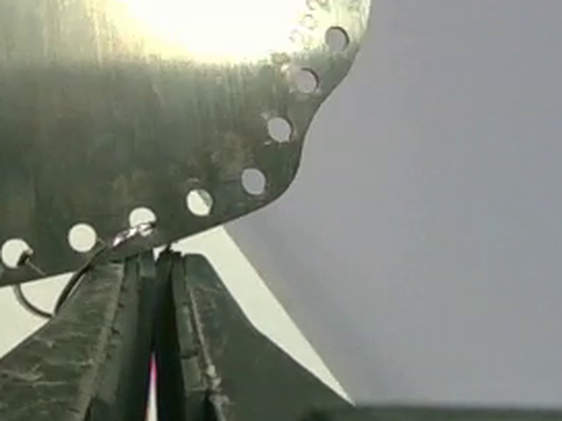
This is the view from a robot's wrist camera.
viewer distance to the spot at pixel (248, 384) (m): 0.087
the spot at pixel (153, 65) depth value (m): 0.138
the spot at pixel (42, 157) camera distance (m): 0.131
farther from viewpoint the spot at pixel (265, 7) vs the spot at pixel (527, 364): spot at pixel (527, 364)
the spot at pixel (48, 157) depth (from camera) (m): 0.132
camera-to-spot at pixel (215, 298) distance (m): 0.114
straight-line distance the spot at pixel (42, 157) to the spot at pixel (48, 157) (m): 0.001
